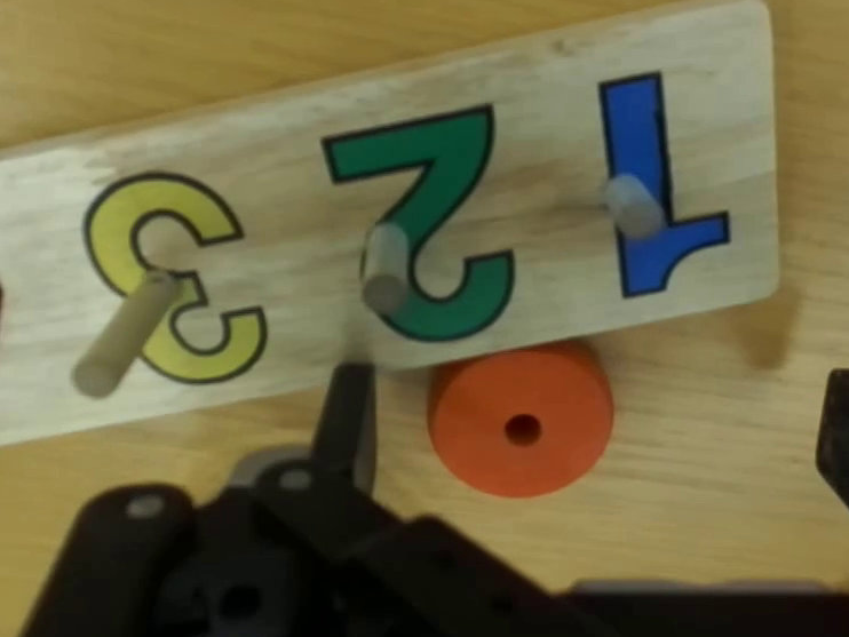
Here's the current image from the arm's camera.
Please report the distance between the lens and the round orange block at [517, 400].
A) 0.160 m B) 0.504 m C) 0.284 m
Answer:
A)
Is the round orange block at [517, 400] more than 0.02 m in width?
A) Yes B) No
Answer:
A)
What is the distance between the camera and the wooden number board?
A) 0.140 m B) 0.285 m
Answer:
A)
